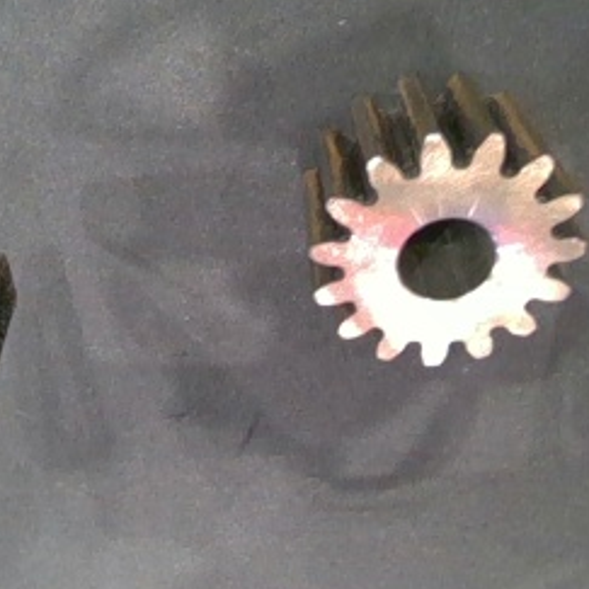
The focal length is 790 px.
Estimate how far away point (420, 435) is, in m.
0.177
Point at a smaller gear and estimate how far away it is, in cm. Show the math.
Location: (454, 243)
Endpoints: (324, 304), (538, 150)
Size in the image = √((538 - 324)² + (304 - 150)²) = 264 px
Actual size ≈ 3.9 cm
Depth = focal length × actual size / size in the image = 790 × 3.9 / 264 = 11.7 cm
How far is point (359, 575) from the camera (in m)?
0.208
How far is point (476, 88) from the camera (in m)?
0.126
